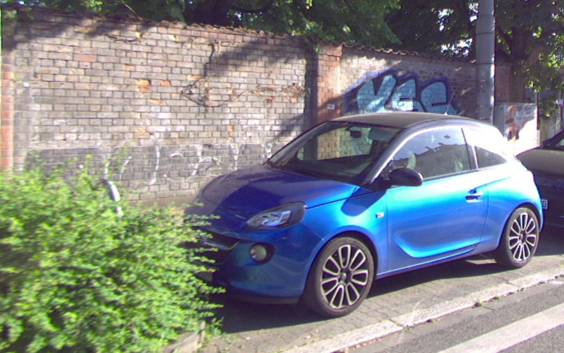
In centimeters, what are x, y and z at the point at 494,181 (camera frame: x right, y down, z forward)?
(201, 5, 551)

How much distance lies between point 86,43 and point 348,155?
3539mm

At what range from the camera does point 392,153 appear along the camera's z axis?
4.92 m

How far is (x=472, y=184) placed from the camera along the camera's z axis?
208 inches

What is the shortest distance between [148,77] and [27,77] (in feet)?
4.40

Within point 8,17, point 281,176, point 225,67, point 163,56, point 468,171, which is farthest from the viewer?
point 225,67

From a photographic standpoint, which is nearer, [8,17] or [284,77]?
[8,17]

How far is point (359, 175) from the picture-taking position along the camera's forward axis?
4744mm

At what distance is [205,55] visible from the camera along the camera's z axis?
7.77 m

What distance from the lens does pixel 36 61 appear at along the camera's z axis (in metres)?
6.65

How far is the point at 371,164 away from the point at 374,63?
509cm

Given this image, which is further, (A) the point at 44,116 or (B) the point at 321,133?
(A) the point at 44,116

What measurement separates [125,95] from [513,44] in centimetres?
1066

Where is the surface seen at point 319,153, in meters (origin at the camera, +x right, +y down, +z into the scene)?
(0.35, -0.20, 5.34)

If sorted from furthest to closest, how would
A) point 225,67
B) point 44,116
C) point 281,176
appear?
point 225,67 > point 44,116 > point 281,176

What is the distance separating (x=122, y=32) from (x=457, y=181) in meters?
4.26

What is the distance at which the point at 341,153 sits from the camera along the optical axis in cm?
511

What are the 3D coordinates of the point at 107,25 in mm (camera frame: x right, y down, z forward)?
(-2012, -1696, 7015)

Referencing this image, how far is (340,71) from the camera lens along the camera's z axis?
9032mm

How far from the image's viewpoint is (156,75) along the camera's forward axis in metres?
7.40

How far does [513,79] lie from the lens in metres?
14.3

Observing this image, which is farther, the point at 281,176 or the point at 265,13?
the point at 265,13

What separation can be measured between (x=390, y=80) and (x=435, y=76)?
3.72 ft
